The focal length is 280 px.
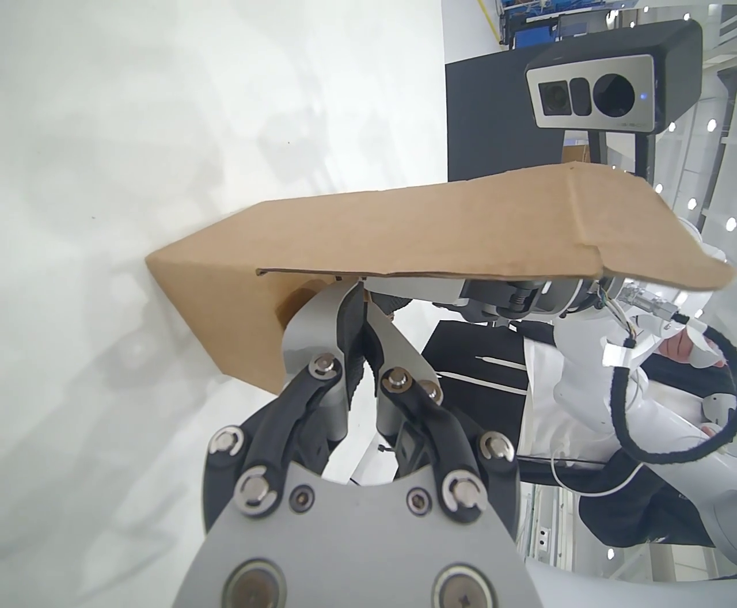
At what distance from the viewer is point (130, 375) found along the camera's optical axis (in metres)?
0.128

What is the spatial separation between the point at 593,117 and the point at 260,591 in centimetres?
20.0

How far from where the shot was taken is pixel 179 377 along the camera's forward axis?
0.149 meters

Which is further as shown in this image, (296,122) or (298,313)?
(296,122)

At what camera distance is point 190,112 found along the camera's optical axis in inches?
5.33

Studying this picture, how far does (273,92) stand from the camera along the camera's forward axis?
0.574ft

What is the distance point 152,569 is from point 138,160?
218 mm

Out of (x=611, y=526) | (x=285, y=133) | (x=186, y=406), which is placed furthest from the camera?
(x=611, y=526)

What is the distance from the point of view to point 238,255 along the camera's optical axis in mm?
108

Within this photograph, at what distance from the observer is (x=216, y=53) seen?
5.52 inches

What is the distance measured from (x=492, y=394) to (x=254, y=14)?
0.830 metres

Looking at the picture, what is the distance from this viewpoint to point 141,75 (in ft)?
0.374

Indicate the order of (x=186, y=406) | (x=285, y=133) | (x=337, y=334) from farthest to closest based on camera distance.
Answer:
(x=285, y=133)
(x=186, y=406)
(x=337, y=334)

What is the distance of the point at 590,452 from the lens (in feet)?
2.054

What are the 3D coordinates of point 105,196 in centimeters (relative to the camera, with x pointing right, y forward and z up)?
(-10.9, 11.1, 4.8)

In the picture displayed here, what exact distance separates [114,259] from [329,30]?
0.773 ft

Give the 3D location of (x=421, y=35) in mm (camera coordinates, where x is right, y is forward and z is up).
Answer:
(83, 345, 364)

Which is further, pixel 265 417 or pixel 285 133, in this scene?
pixel 285 133

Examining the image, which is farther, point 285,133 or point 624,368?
point 285,133

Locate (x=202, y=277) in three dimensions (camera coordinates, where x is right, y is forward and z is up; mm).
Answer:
(-66, 113, 13)

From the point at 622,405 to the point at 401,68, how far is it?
38.8cm

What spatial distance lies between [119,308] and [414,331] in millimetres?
403

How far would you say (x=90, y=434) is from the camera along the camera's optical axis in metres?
0.115
